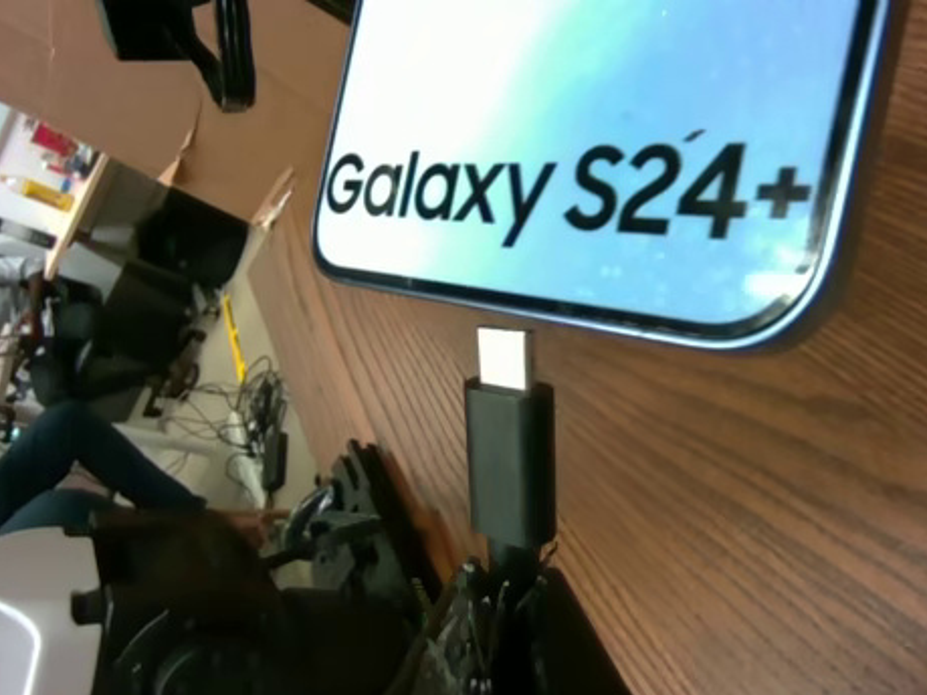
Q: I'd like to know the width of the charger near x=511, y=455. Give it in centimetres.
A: Approximately 1.2 centimetres.
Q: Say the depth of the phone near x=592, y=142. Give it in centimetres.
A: Around 6.7 centimetres.
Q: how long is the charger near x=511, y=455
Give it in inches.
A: Approximately 1.1 inches.
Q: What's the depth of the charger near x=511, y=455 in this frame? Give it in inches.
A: Close to 3.5 inches.
